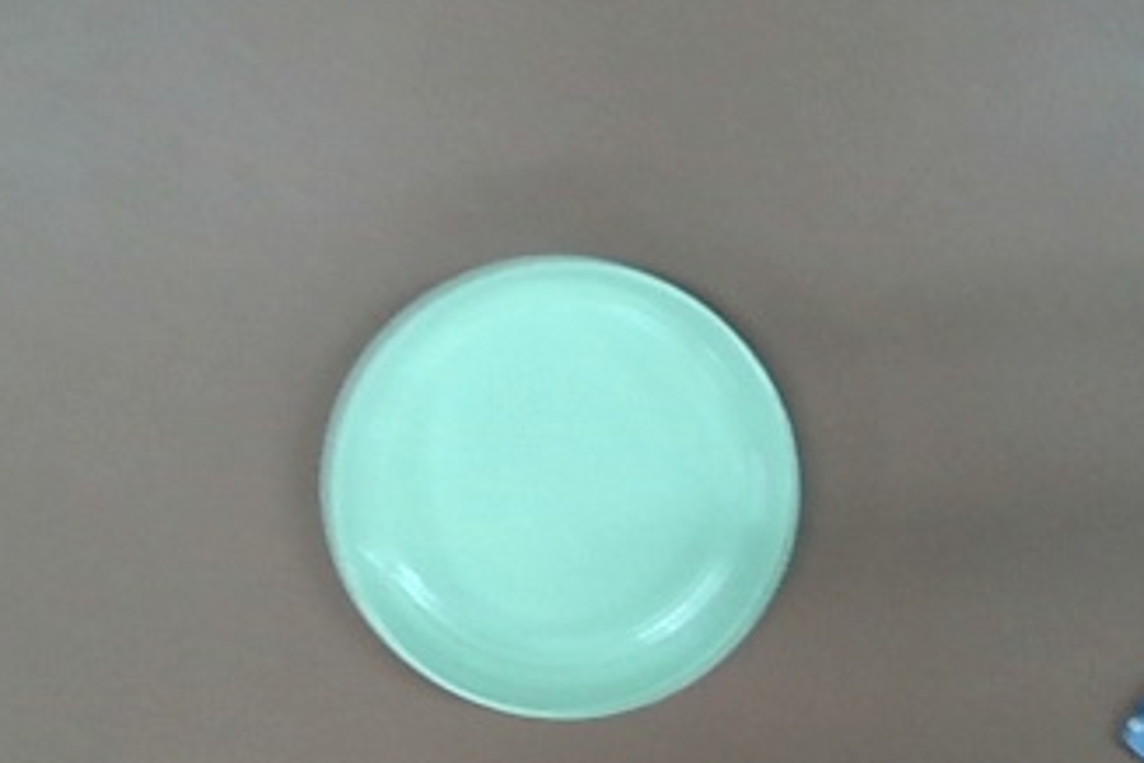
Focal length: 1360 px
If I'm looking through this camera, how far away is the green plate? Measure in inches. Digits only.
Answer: 23.5
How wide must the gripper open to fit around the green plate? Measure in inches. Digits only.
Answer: 7.9
